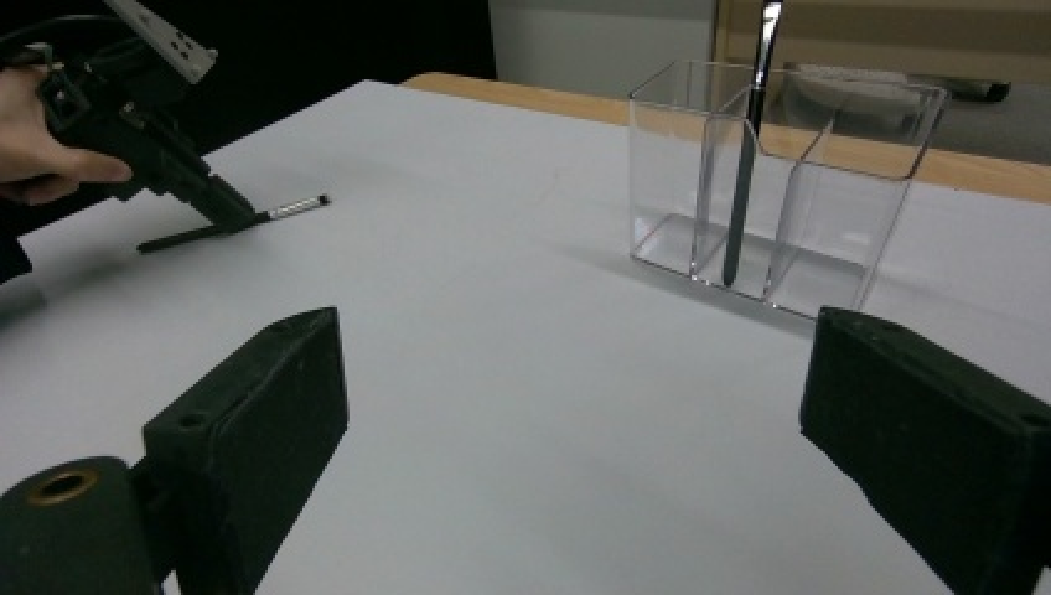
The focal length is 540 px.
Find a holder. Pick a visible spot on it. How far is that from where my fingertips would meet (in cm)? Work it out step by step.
Where the fingertips would meet: at (566, 328), depth ≈ 11.2 cm
Holder: at (848, 127), depth ≈ 26.5 cm
Forward = object depth - fingertip depth = 26.5 - 11.2 = 15.3 cm
Right of the fingertips ≈ 15.2 cm
Down from the fingertips ≈ -9.1 cm
Distance = √(forward² + right² + down²) = √(15.3² + 15.2² + (-9.1)²) = 23.4 cm
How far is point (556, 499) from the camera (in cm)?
21.9
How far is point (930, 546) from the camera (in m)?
0.073
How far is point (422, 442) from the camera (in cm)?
24.8
